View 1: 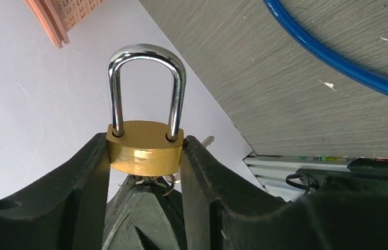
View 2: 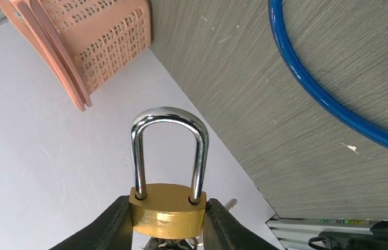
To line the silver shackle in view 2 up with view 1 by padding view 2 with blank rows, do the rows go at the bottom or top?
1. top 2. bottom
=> 2
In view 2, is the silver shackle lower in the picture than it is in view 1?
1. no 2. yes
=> 2
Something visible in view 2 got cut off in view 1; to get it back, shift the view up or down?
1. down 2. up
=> 2
